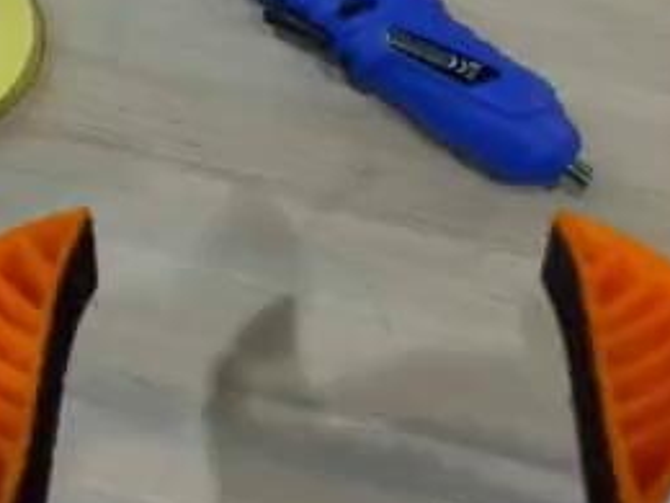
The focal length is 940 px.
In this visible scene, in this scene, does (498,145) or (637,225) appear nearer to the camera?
(498,145)

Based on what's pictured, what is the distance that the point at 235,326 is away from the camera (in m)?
0.433

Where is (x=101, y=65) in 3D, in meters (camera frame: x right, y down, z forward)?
(-0.112, -0.089, 0.442)

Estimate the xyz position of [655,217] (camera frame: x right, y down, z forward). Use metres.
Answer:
(0.149, -0.016, 0.446)

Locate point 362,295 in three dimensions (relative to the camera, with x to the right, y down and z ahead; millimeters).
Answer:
(12, 20, 437)

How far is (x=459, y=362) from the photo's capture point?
0.436m

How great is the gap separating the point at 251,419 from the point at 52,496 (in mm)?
94

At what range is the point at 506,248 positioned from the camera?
0.442 m

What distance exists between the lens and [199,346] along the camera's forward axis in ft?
1.414

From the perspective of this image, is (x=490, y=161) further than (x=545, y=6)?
No

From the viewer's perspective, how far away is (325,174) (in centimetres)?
44.2

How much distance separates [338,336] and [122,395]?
101 mm

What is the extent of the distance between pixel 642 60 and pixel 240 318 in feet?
0.747

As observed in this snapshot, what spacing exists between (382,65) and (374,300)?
10.7 cm

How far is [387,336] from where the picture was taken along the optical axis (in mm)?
435

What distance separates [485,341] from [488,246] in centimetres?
4.4

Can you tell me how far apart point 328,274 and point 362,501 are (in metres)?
0.101

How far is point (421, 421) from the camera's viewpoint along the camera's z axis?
432 mm

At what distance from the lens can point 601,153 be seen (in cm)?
44.8

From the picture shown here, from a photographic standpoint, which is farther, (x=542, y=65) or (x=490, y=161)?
(x=542, y=65)

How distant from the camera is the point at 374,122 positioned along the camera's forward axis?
445mm
